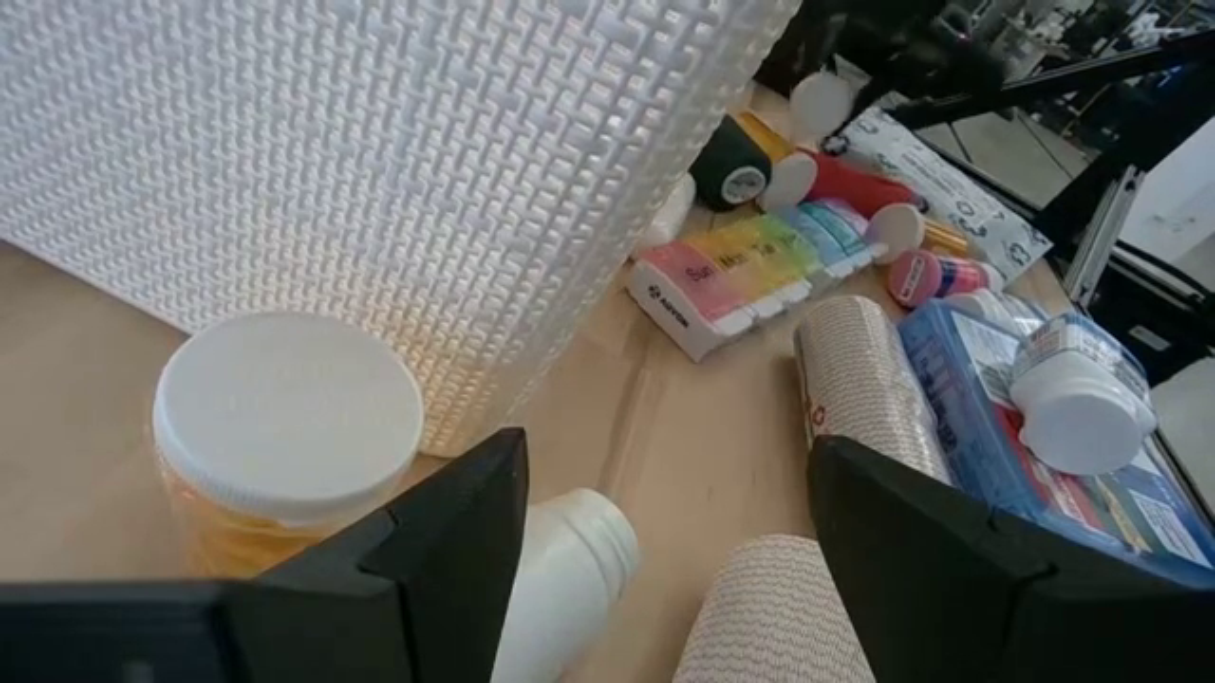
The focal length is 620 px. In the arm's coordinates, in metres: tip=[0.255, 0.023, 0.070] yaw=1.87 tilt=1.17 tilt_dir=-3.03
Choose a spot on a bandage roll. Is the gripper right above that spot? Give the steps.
Bandage roll: at (864, 380)
Where the gripper would land: (557, 584)
Gap right in the image ≈ 0.134 m
Gap up in the image ≈ 0.112 m
Image right, in the arm's axes = (cos(yaw), sin(yaw)) = (cos(1.87), sin(1.87)) = (-0.295, 0.956)
Image up, in the arm's axes = (-sin(yaw), cos(yaw)) = (-0.956, -0.295)
Move = gap right × image right + gap up × image up = 0.134 × (-0.295, 0.956) + 0.112 × (-0.956, -0.295) = (-0.147, 0.095) m
New position = tip + move = (0.255, 0.023) + (-0.147, 0.095) = (0.108, 0.118) m
Length of the move = √((-0.147)² + 0.095²) = 0.175 m
Lined up (within 0.02 m)? 0.175 ≥ 0.02, so no
